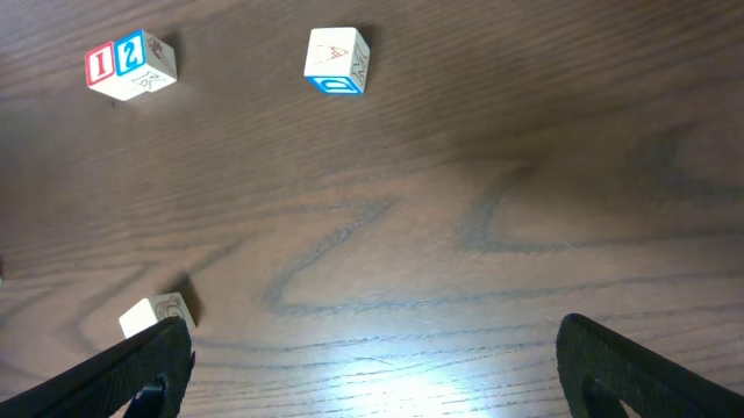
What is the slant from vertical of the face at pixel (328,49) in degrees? 88
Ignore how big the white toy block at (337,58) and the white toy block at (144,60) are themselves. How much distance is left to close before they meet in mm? 128
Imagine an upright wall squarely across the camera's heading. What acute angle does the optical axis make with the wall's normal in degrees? 71
